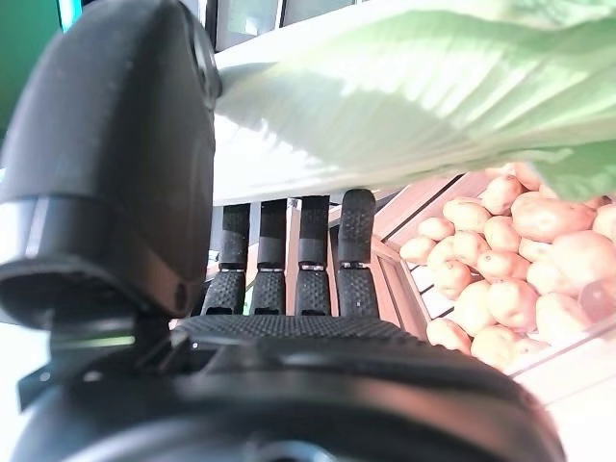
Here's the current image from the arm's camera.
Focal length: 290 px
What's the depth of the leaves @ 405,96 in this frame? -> 11.0 cm
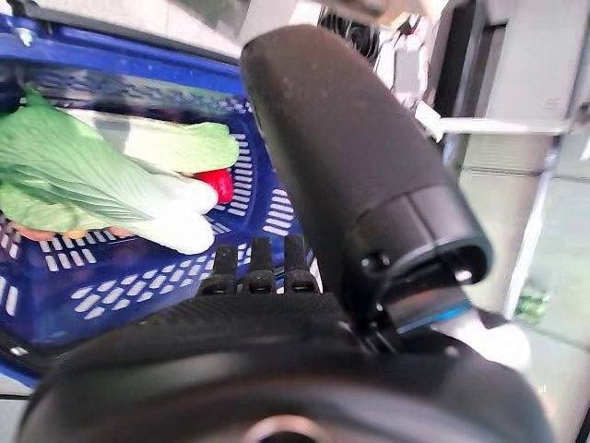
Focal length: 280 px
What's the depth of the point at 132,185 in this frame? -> 34.3 cm
